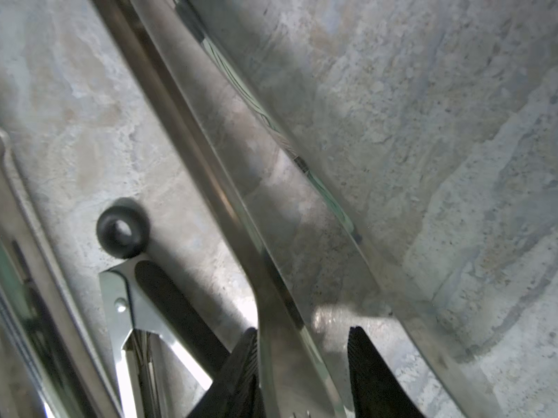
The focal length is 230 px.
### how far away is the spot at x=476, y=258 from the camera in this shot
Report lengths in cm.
approximately 9.0 centimetres

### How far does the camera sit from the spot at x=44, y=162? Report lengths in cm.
approximately 12.1 centimetres

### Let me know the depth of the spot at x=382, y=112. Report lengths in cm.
approximately 8.7 centimetres

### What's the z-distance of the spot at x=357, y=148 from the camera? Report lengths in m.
approximately 0.091 metres

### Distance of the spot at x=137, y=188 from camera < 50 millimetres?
nope

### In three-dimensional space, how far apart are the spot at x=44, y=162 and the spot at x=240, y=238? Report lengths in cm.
approximately 9.9 centimetres

